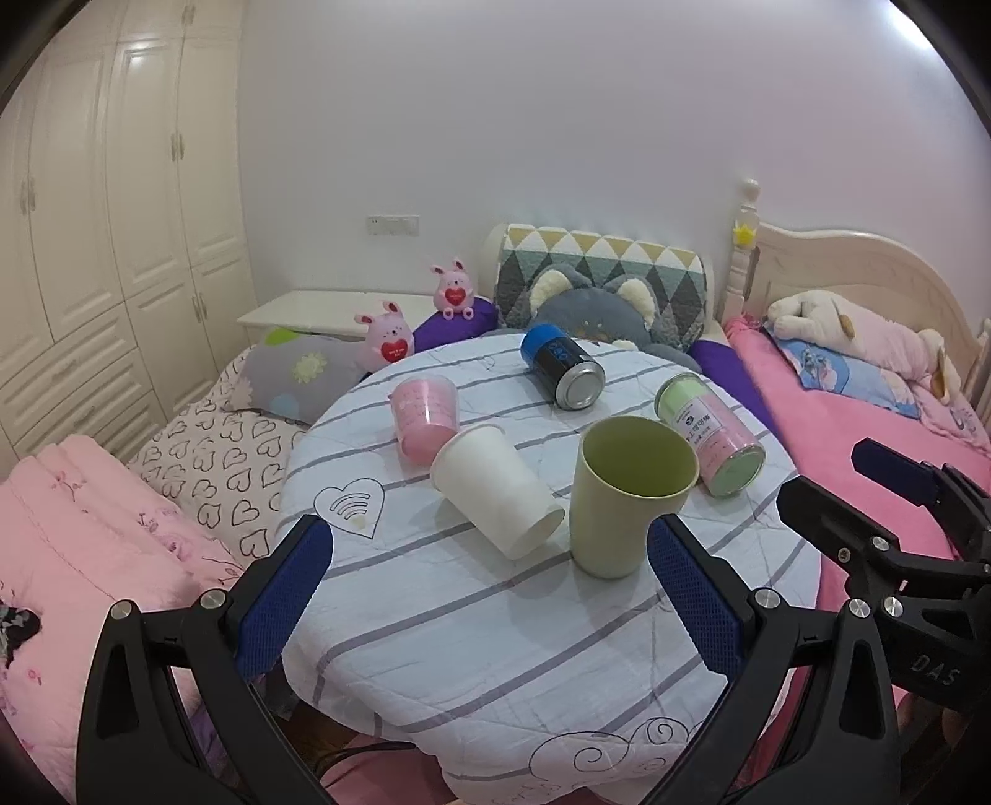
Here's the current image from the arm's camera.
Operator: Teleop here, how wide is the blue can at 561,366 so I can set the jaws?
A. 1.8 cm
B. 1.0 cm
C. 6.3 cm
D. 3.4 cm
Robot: C
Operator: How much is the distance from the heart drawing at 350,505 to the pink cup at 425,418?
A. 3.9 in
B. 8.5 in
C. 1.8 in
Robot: A
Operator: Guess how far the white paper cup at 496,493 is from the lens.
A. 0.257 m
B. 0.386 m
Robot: A
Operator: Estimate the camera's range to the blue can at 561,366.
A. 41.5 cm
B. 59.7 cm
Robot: A
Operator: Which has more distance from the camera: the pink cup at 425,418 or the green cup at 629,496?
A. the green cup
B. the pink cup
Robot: B
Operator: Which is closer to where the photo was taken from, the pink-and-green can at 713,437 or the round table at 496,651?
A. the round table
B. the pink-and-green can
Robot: A
